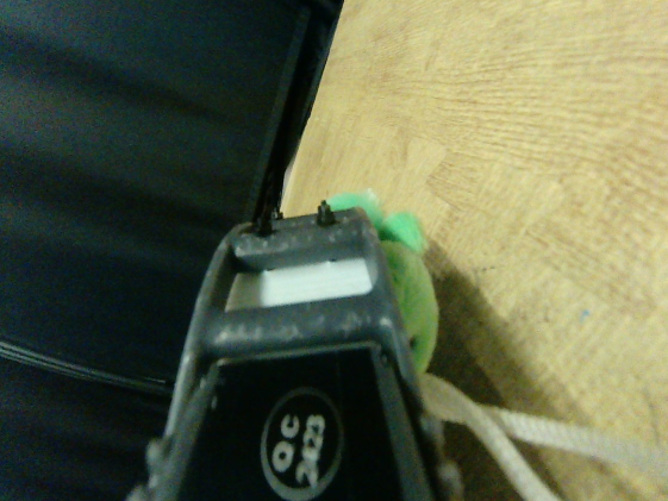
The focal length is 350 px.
Of the spot at x=659, y=188 and the spot at x=143, y=63, the camera is farther from the spot at x=143, y=63.
Relative to the camera, the spot at x=176, y=83 sits at a depth of 48 cm.
In this image, the depth of the spot at x=145, y=148 is roughly 50 cm.
The distance from the camera to the spot at x=37, y=81 comes out to 43 cm.
The estimated depth of the spot at x=275, y=49 from the camera is 50 cm.
The picture puts the spot at x=98, y=8 at a depth of 42 cm.
The distance separating the spot at x=176, y=83 and the spot at x=37, y=81 is roughly 19 cm.
